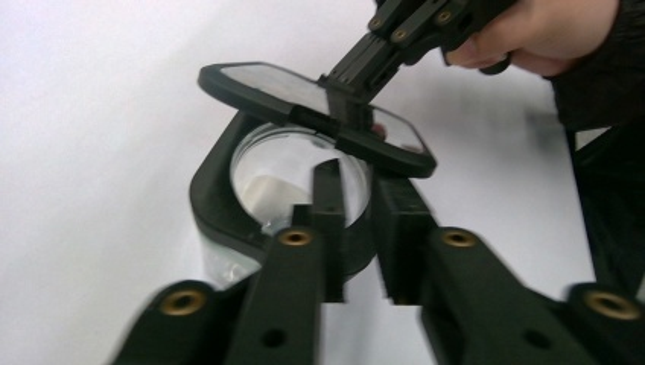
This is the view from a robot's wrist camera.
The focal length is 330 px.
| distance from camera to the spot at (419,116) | 29.1 cm. |
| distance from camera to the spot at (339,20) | 34.2 cm. |
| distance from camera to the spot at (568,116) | 26.0 cm. |
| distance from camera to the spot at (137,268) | 17.5 cm. |
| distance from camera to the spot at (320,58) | 30.2 cm. |
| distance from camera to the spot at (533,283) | 22.6 cm. |
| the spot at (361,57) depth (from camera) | 17.2 cm. |
